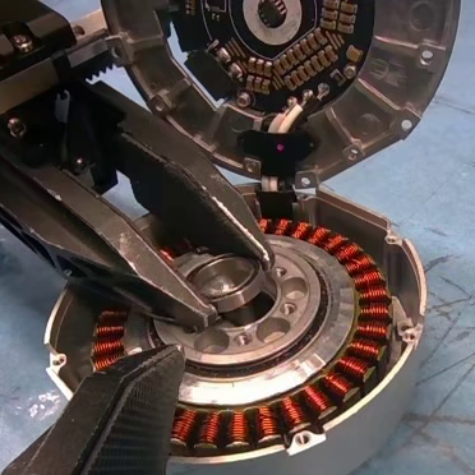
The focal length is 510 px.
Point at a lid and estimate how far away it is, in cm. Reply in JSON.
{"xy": [369, 59], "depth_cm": 13.1}
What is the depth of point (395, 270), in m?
0.143
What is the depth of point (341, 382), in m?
0.118
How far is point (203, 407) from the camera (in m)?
0.117
